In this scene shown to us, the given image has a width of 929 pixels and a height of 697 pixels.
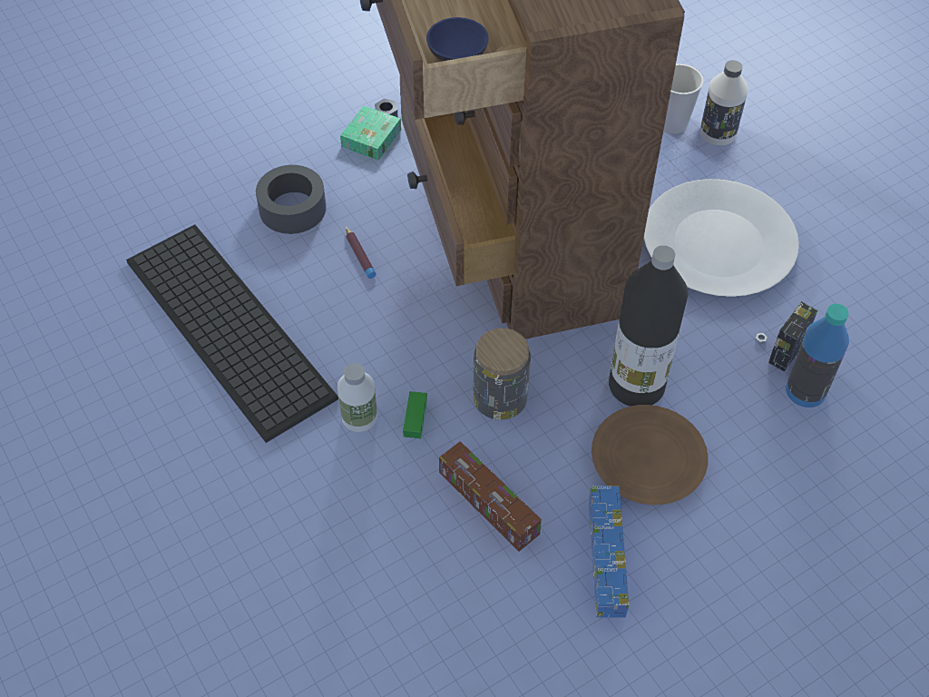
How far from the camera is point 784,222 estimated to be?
209.6cm

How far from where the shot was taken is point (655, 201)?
2.119 metres

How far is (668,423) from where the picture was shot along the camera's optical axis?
6.137ft

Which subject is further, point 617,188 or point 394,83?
point 394,83

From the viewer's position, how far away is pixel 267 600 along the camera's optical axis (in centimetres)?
171.2

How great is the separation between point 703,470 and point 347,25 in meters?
1.153

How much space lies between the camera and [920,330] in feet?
6.522

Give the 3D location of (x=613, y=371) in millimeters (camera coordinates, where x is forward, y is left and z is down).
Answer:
(1876, -225, 35)

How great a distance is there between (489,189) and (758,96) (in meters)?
0.637

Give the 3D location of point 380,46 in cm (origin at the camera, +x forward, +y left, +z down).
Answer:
(237.8, 16.0, -57.6)

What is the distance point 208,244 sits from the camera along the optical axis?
206.8 centimetres

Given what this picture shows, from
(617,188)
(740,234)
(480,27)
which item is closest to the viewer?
(480,27)

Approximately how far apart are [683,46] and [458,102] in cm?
95.9

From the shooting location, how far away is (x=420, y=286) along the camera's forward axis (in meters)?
2.036

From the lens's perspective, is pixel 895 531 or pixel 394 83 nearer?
pixel 895 531

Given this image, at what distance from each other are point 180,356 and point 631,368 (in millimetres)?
703

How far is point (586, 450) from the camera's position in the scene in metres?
1.855
